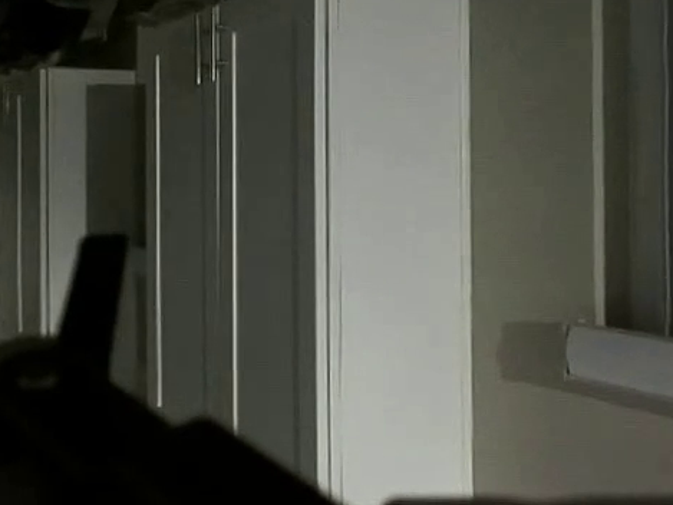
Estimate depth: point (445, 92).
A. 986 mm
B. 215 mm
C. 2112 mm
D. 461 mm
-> C
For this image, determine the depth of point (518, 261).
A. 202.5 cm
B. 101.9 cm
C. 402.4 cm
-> A
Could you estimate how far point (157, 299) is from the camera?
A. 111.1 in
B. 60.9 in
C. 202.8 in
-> A
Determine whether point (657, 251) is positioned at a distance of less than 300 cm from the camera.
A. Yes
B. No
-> A
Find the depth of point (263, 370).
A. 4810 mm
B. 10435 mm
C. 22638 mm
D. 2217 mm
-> D
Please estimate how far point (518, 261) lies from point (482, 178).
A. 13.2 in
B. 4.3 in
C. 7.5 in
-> C
